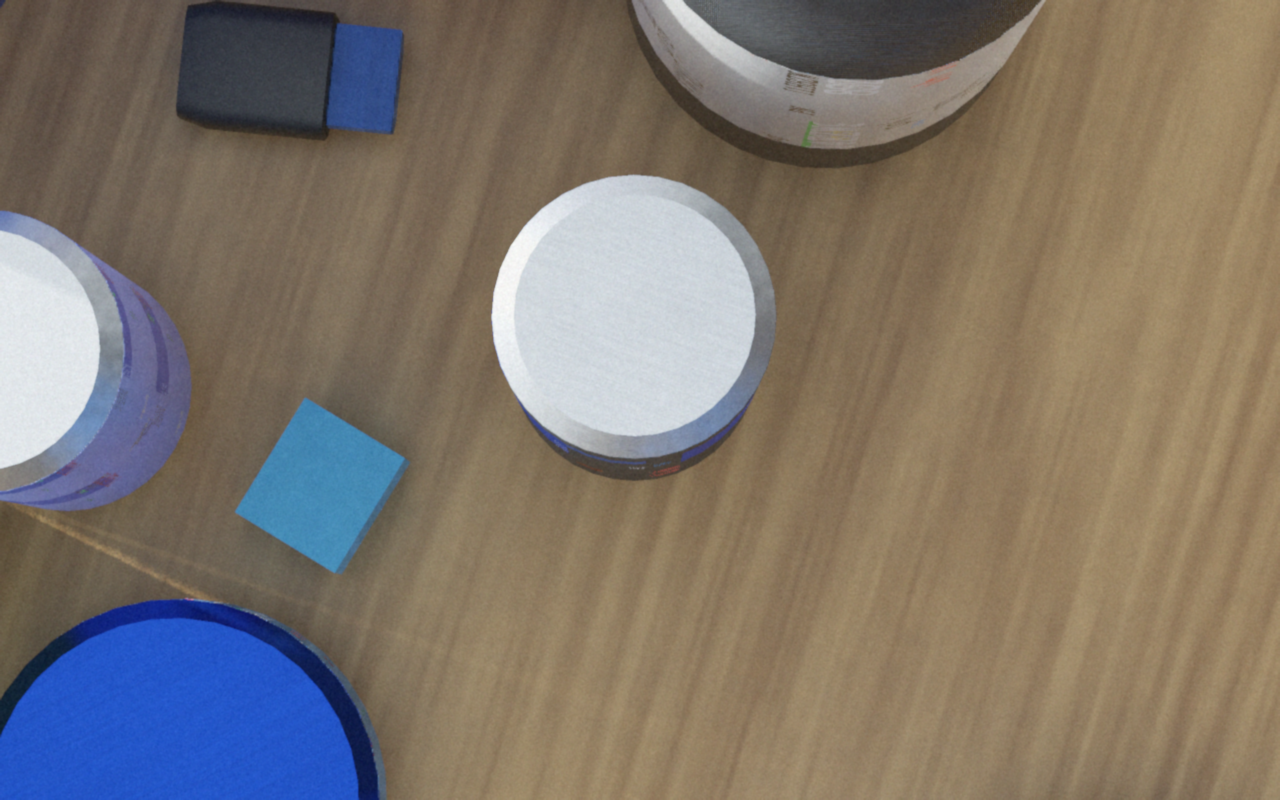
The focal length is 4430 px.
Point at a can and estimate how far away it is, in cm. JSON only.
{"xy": [634, 325], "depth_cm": 82.3}
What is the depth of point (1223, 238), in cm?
95.8
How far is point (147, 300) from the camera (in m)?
0.914
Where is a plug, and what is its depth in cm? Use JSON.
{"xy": [286, 72], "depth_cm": 94.4}
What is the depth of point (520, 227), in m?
0.959
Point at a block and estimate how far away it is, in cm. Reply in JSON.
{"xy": [322, 486], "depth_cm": 93.3}
